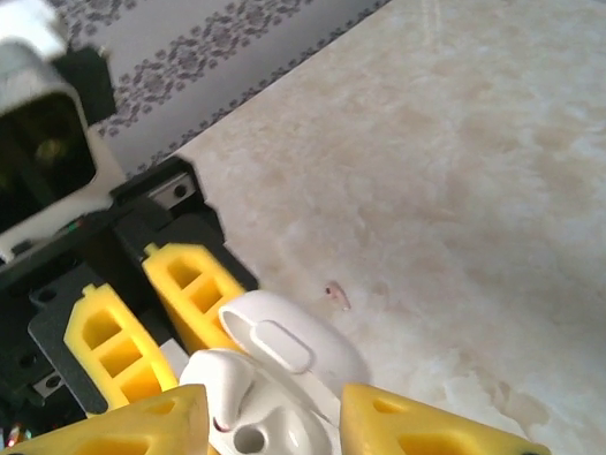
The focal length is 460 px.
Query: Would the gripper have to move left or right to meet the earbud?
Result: left
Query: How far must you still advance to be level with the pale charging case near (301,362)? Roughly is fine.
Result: 0.01 m
